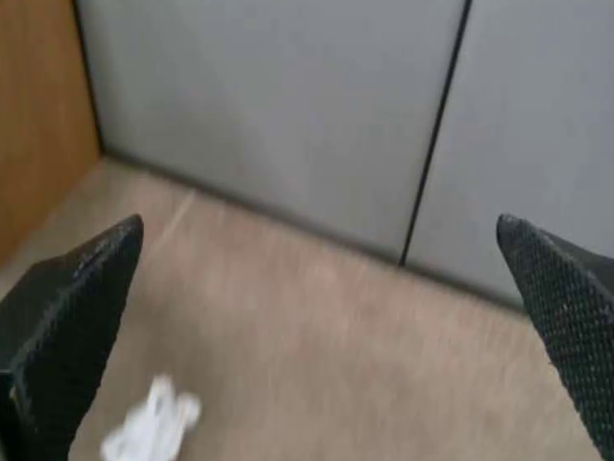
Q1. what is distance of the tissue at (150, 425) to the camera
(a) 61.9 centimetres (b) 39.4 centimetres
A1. b

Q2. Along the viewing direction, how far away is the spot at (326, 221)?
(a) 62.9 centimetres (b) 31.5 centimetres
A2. a

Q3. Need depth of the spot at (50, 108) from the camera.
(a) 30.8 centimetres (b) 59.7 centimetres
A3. b

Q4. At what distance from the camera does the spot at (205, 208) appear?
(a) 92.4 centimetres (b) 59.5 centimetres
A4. b

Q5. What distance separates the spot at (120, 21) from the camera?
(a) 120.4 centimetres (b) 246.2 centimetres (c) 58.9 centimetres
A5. c

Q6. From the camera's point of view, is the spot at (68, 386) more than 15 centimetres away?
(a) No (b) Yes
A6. a

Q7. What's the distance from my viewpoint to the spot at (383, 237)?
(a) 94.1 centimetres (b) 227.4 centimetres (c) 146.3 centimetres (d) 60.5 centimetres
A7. d

